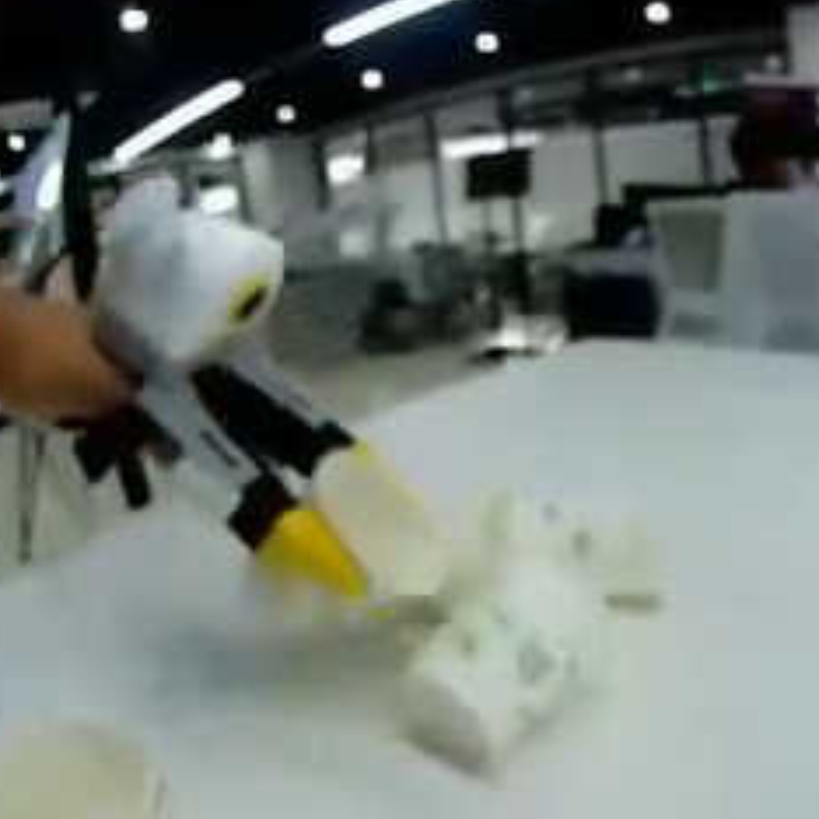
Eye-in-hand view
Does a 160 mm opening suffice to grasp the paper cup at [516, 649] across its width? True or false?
true
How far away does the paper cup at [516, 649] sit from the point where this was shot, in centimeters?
about 32.3 cm
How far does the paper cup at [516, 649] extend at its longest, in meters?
about 0.109 m
